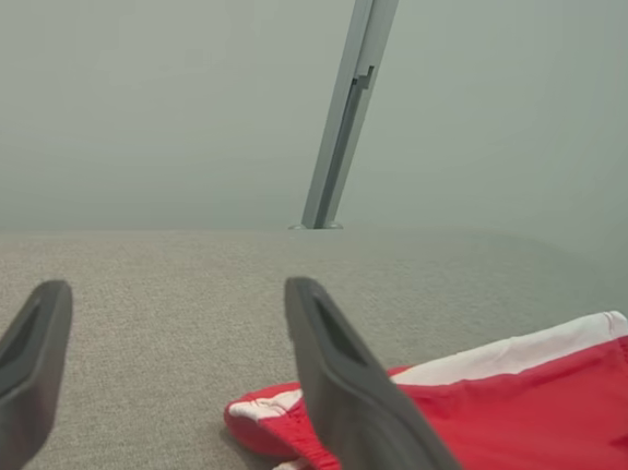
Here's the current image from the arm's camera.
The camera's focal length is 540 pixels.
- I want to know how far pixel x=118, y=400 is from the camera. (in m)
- Approximately 0.260 metres.
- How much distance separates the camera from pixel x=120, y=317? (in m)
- Approximately 0.324 metres.
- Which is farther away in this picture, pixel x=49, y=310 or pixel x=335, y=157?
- Pixel x=335, y=157.
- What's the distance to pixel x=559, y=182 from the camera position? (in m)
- Approximately 1.172 metres.
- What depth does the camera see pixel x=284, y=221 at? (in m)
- Approximately 0.904 metres.
